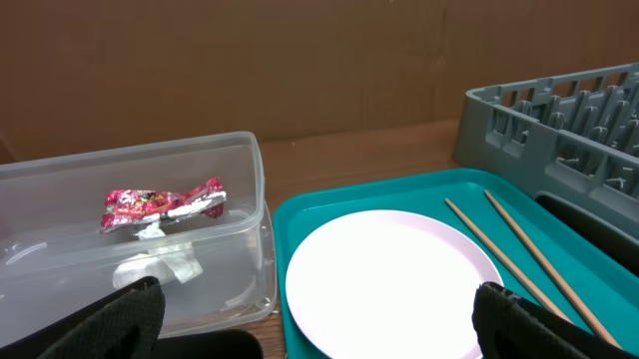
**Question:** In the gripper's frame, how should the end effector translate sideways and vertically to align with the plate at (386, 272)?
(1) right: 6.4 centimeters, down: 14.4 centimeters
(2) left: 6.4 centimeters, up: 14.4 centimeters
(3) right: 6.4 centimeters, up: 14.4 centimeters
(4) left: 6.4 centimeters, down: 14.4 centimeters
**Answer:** (1)

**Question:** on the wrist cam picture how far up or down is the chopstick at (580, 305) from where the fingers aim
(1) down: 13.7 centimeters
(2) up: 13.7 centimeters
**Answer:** (1)

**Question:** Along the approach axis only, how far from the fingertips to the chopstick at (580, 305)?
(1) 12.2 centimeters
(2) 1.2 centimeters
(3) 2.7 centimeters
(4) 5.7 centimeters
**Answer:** (1)

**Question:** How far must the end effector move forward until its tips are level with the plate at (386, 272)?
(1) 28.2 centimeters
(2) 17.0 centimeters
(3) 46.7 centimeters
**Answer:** (2)

